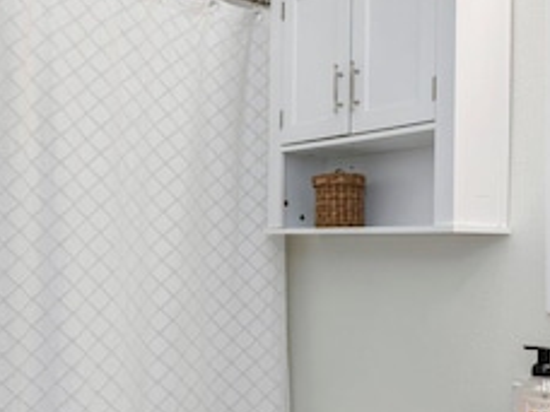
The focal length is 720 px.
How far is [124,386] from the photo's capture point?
163 centimetres

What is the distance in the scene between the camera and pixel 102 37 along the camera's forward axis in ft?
5.60

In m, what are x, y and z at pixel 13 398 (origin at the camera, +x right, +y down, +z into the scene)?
(-0.56, 0.41, 1.50)

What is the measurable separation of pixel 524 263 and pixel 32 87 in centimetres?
108

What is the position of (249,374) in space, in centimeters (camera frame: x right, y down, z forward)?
(-7, 44, 184)

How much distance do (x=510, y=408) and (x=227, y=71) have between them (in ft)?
3.53

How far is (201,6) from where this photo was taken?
1883 millimetres

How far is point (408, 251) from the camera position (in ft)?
5.28

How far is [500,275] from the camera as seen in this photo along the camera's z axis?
1.41 metres

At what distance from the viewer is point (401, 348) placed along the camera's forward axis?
5.27ft

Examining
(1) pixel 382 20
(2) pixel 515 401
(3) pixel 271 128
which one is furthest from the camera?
(3) pixel 271 128

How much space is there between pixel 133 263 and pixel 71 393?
0.33 m

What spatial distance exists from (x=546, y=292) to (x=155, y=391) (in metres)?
0.92

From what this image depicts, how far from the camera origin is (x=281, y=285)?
1893 millimetres

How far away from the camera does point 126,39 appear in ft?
5.71

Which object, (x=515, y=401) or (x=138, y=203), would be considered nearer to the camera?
(x=515, y=401)

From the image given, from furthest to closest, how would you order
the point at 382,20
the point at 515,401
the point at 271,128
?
the point at 271,128
the point at 382,20
the point at 515,401

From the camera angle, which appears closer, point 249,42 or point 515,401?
point 515,401

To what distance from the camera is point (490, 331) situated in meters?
1.42

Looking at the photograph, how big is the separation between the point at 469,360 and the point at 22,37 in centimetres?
116

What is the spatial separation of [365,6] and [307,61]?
19 cm

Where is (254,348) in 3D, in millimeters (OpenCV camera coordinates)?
(-53, 374, 1847)
